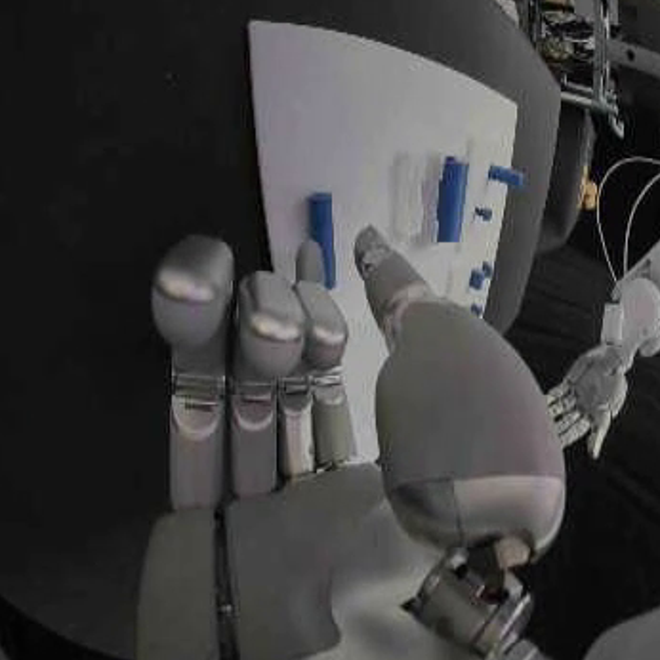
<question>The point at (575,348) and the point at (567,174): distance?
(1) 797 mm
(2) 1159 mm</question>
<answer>(1) 797 mm</answer>
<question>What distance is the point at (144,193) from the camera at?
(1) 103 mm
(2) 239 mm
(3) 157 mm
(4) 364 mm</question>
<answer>(1) 103 mm</answer>
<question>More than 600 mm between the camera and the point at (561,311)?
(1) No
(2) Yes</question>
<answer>(2) Yes</answer>
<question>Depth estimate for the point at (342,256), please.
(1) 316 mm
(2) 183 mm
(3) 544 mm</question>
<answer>(2) 183 mm</answer>
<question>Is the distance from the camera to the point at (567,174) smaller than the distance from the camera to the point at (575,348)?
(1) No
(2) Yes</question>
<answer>(2) Yes</answer>
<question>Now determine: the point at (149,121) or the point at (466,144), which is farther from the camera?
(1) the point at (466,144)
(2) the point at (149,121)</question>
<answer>(1) the point at (466,144)</answer>
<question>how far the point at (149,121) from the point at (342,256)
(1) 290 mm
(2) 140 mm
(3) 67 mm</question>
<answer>(2) 140 mm</answer>
